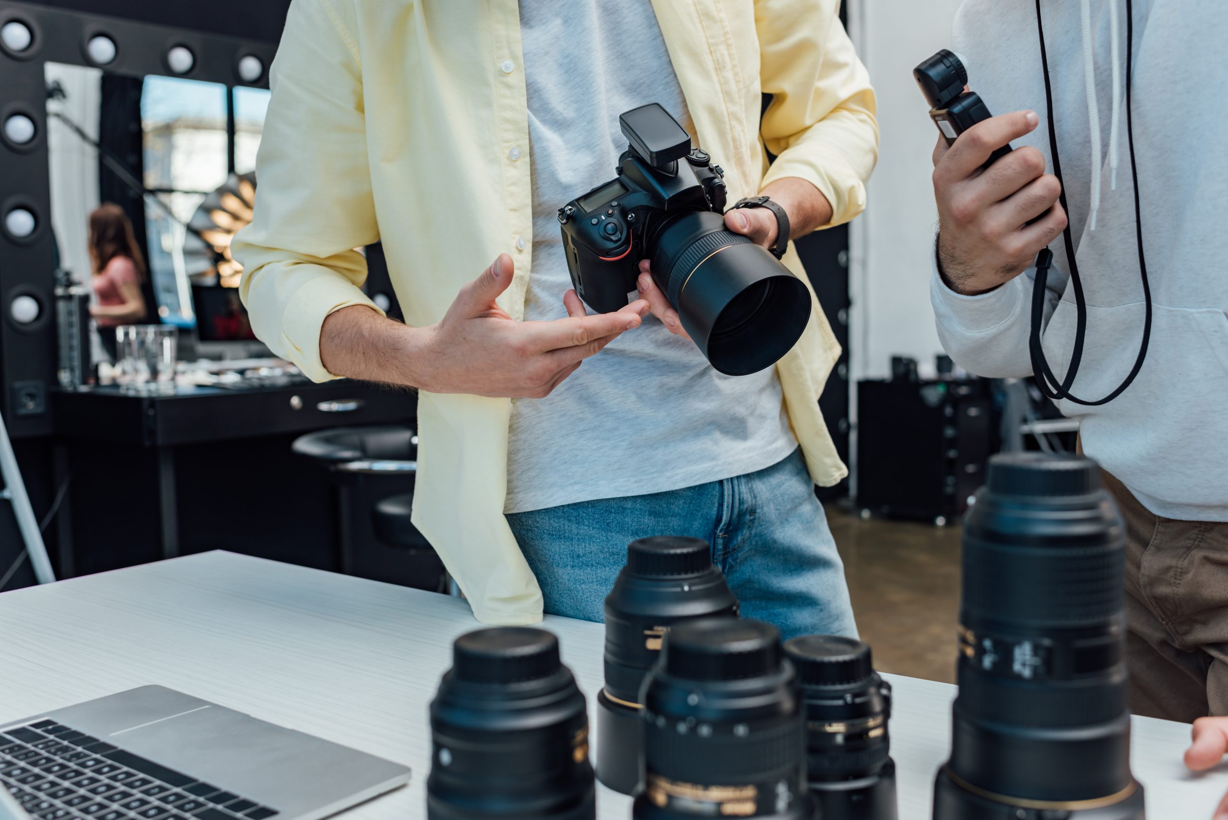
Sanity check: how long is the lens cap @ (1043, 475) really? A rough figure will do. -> Approximately 61mm
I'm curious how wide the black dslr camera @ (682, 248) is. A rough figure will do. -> Approximately 163mm
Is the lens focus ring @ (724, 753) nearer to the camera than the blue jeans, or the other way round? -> The lens focus ring
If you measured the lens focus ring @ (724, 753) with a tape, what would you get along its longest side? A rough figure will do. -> Approximately 84mm
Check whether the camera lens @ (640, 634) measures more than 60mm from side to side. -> Yes
